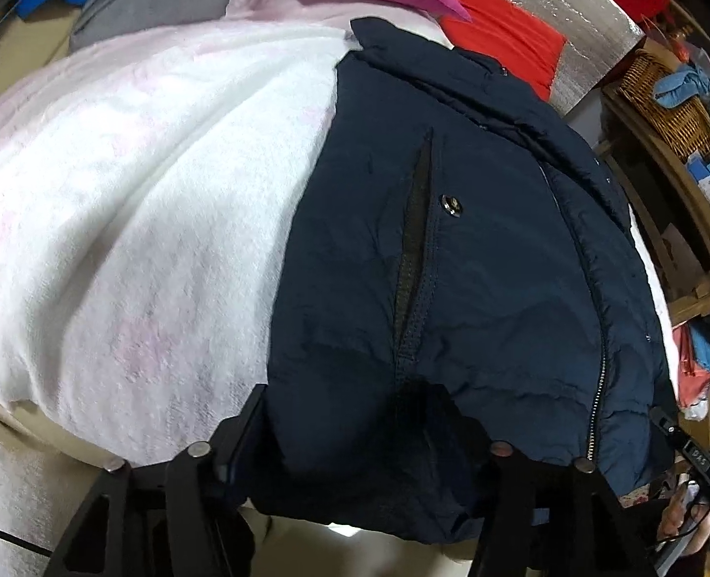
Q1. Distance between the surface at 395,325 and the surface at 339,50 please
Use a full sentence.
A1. The Euclidean distance from the surface at 395,325 to the surface at 339,50 measures 341 mm.

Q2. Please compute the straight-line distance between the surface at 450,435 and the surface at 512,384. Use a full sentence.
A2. A straight line from the surface at 450,435 to the surface at 512,384 would be 66 mm long.

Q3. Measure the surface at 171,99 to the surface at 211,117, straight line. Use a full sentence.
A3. The distance of the surface at 171,99 from the surface at 211,117 is about 47 mm.

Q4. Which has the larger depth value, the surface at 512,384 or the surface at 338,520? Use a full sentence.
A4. As for the surface at 512,384 and the surface at 338,520, the farther away is the surface at 512,384.

